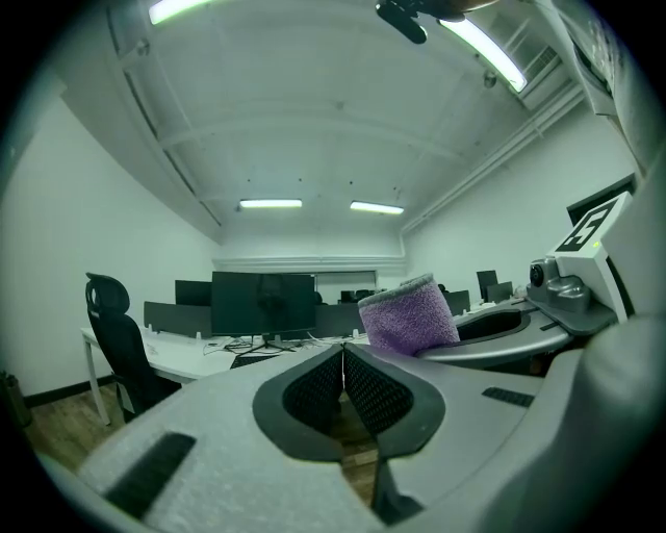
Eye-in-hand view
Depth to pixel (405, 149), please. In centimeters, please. around 230.8 centimeters
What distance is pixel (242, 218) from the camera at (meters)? around 3.931 meters
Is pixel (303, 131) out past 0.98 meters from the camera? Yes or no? yes
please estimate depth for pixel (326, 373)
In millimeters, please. around 82 millimeters
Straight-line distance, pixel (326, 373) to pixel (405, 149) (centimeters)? around 331.4 centimeters
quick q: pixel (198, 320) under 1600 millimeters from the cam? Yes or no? yes
